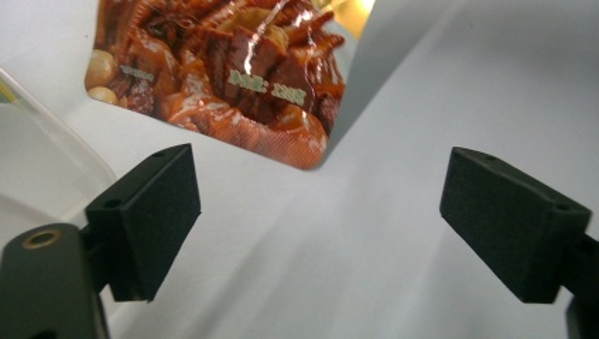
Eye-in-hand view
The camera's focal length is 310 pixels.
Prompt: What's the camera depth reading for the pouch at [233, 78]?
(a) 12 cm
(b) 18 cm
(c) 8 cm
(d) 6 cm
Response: b

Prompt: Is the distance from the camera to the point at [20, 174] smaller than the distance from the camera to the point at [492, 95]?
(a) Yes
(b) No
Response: a

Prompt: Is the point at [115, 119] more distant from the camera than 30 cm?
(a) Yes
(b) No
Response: b

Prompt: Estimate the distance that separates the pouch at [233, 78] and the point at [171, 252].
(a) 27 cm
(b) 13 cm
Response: b

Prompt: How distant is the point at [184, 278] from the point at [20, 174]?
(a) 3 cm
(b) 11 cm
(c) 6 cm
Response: b

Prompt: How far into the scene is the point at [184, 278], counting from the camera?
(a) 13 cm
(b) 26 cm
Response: a

